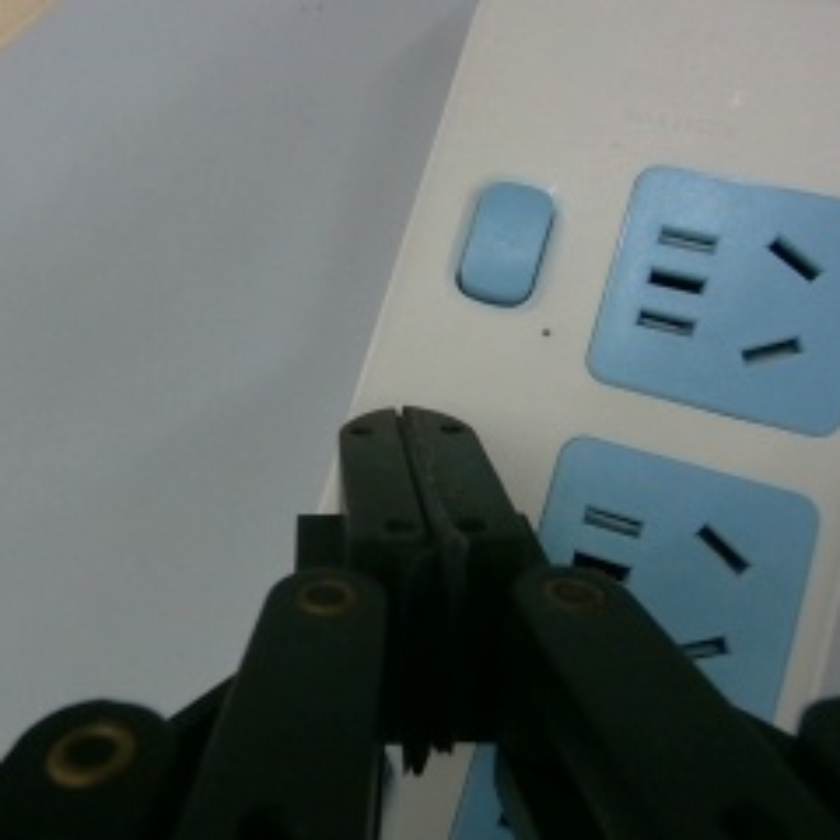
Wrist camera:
If this image were displayed normally, would the power strip show up on the right or left half?
Options: right | left
-> right
If I put my fingers on the right side of the power strip, from the camera's view, are they between the power strip and the pale blue switch?
Options: yes | no
-> no
